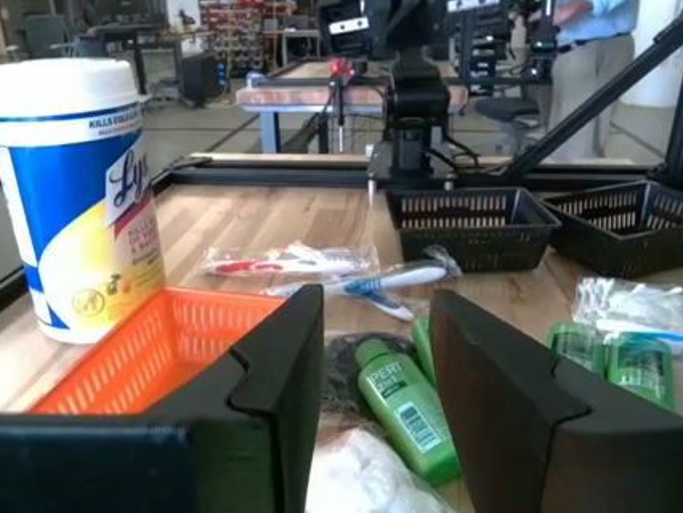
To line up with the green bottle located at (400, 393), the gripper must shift right.
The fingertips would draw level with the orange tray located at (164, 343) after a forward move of 8.9 inches.
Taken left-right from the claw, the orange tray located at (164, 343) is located 5.2 inches left.
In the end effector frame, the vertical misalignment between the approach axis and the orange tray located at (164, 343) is 5.9 inches down.
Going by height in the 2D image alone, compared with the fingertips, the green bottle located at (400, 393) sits lower.
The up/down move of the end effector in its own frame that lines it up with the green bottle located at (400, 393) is 5.6 inches down.
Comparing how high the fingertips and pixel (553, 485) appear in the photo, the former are higher.
